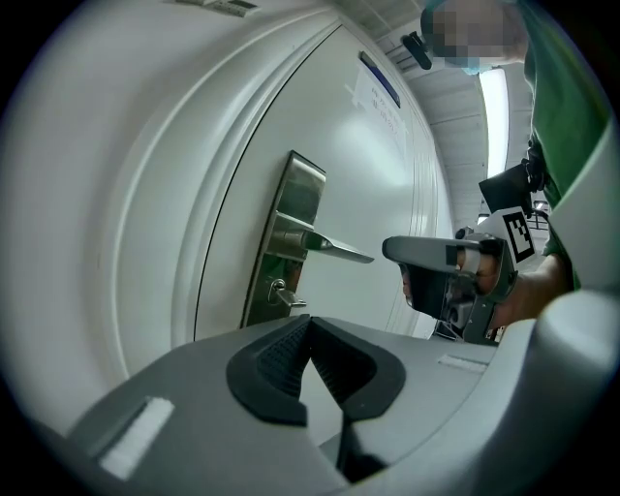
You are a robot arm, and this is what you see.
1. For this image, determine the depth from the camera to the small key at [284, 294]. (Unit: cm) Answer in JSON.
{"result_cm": 19}
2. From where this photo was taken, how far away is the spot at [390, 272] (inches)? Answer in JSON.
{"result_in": 15}
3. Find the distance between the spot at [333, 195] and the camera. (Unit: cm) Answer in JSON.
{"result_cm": 23}
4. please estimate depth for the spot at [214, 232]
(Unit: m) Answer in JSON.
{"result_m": 0.14}
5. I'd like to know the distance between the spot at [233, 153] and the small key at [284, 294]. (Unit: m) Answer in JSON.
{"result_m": 0.18}
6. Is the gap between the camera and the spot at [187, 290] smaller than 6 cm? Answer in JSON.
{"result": false}
